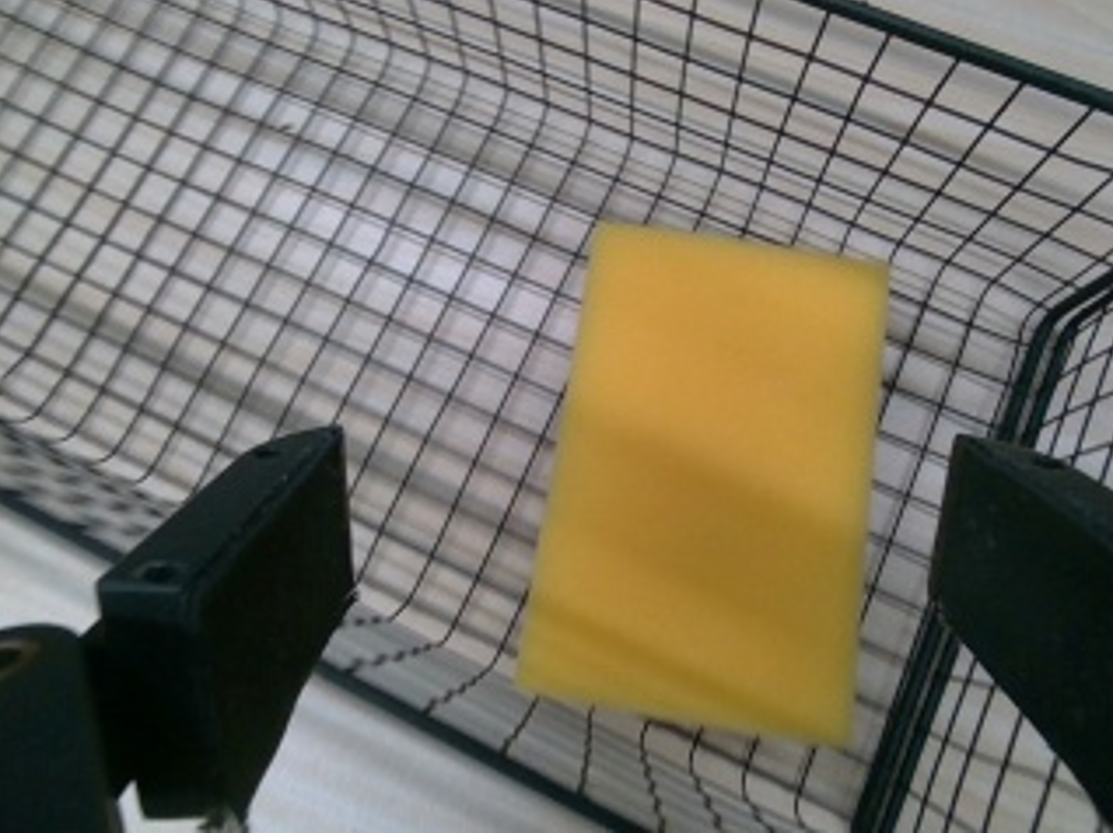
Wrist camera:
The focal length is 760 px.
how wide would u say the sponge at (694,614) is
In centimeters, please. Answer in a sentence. Width-wise, the sponge at (694,614) comes in at 6.6 cm.
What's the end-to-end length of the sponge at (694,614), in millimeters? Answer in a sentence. Measured end to end, the sponge at (694,614) is approximately 104 mm.
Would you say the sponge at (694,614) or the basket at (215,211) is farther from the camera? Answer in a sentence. Of the two, the sponge at (694,614) and the basket at (215,211), the farther is the basket.
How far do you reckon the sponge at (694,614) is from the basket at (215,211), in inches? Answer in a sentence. The sponge at (694,614) and the basket at (215,211) sit about 7.0 in from each other.
